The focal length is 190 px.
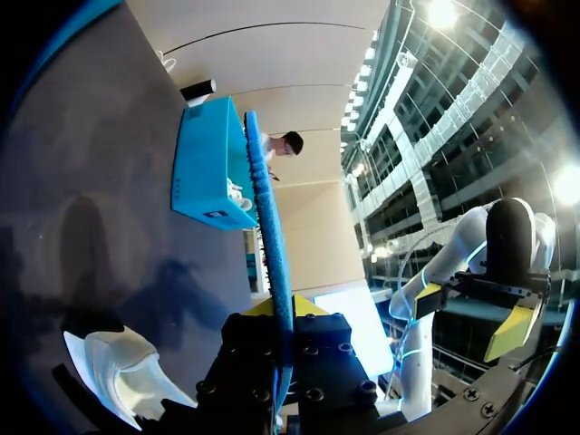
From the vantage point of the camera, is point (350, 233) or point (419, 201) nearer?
point (350, 233)

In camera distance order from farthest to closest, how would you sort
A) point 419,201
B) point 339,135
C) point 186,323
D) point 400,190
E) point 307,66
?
point 400,190 → point 419,201 → point 339,135 → point 307,66 → point 186,323

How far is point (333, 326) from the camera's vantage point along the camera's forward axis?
6.5 centimetres

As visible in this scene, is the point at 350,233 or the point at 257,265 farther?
the point at 350,233

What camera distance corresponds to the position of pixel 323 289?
7.358 ft

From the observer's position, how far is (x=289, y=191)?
2862 mm

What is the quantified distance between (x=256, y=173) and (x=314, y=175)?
9.344ft

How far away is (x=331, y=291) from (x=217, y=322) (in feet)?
6.453

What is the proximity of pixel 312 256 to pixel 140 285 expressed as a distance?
2.299m

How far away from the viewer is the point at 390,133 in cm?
545.3

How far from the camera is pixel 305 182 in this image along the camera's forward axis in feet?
9.493

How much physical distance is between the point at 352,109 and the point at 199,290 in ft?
22.531

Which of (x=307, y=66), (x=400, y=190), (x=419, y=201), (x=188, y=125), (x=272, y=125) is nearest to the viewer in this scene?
(x=188, y=125)

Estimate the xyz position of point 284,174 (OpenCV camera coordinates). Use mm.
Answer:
(-61, -693, 2751)

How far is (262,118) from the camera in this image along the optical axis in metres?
1.995

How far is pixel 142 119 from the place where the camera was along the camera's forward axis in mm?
250

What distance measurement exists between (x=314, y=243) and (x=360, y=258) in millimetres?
656

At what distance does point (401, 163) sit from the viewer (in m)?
4.898

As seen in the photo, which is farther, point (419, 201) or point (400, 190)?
point (400, 190)

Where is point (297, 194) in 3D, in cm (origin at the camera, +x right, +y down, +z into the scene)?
(14.0, -40.7, 283.3)

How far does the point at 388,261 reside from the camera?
6326mm

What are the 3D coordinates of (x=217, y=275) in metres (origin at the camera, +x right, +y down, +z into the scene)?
(-0.233, 0.177, 0.580)

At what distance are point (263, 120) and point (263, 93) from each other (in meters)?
0.441
